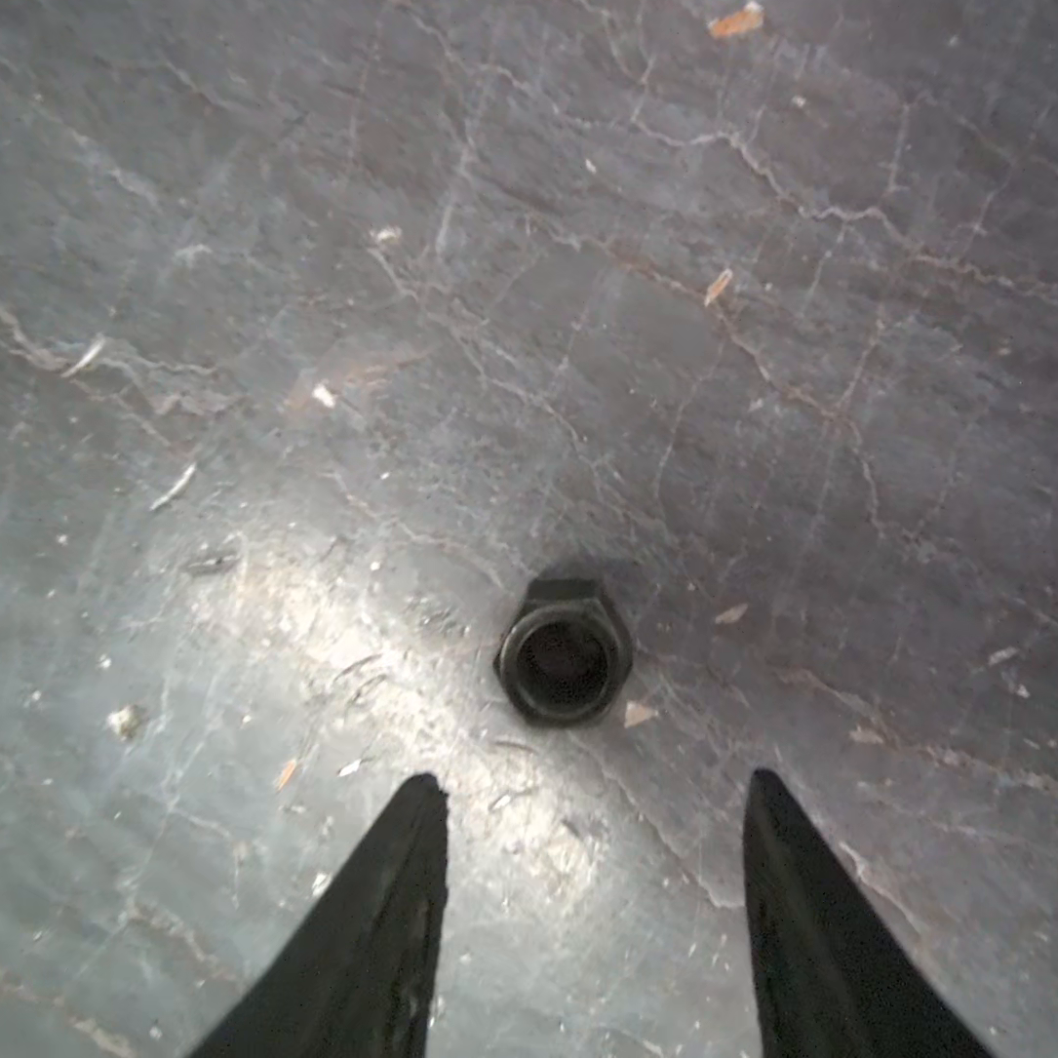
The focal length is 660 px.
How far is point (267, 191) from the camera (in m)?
0.111
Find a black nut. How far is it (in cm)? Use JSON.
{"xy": [562, 665], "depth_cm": 11.2}
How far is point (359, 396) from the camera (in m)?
0.114
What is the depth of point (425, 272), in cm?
11.2
